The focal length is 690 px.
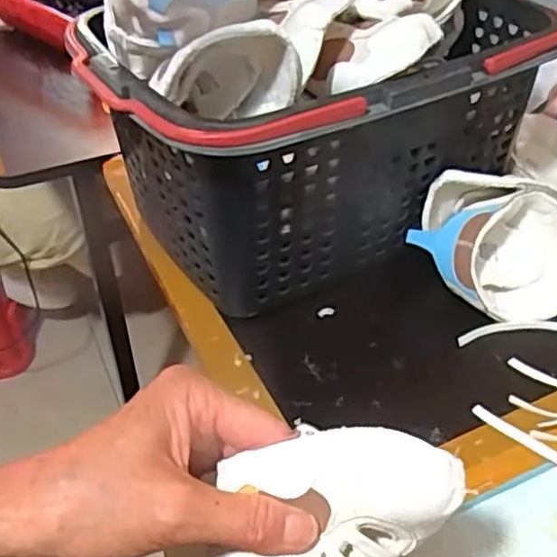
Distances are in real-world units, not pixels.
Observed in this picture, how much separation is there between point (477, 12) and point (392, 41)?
19.5 centimetres

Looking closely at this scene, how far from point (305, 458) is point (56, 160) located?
548 mm

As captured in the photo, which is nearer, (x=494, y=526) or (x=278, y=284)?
(x=494, y=526)

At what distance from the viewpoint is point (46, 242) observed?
113.9 centimetres

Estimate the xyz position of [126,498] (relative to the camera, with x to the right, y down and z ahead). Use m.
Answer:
(-0.056, 0.081, 0.258)

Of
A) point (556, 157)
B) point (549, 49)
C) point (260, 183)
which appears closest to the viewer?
point (260, 183)

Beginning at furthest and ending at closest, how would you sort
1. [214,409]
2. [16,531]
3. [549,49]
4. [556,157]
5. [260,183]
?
[556,157], [549,49], [260,183], [214,409], [16,531]

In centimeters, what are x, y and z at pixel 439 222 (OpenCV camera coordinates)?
(13.3, -4.6, 56.5)

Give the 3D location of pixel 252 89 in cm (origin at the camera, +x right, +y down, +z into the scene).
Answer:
(-1.8, -13.3, 48.4)

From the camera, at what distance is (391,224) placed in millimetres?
562

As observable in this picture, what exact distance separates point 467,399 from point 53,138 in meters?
0.538

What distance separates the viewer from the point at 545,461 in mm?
439

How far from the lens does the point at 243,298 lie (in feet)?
1.752

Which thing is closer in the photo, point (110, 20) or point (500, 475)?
point (500, 475)

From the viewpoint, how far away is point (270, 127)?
41.7 centimetres

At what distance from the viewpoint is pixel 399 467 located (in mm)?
278

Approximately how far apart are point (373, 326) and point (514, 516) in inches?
7.08

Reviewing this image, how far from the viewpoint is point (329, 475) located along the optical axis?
0.278 metres

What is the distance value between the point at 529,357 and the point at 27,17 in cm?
80.7

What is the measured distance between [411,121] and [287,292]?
0.160 meters

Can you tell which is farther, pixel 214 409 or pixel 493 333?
pixel 493 333

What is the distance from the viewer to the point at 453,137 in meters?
0.543

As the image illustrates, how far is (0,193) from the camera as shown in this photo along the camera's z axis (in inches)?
42.12
